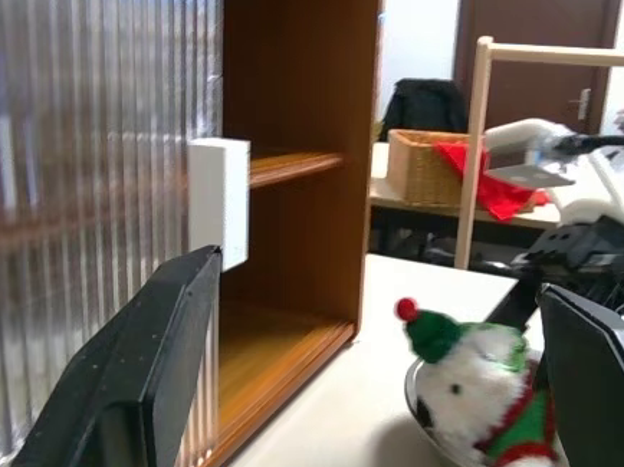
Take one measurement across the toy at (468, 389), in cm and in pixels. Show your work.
Actual size: about 6.4 cm
Endpoints: (421, 402), (531, 374)
Size in the image = sqrt((531 - 421)^2 + (402 - 374)^2) = 114 px
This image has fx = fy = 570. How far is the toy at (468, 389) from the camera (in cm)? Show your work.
Distance = focal length * actual size / size in the image = 570 * 6.4 / 114 = 32.0 cm
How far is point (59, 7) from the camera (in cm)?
18.4
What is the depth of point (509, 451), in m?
0.312
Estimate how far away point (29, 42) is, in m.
0.177
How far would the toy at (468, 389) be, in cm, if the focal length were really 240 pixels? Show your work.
Distance = focal length * actual size / size in the image = 240 * 6.4 / 114 = 13.5 cm
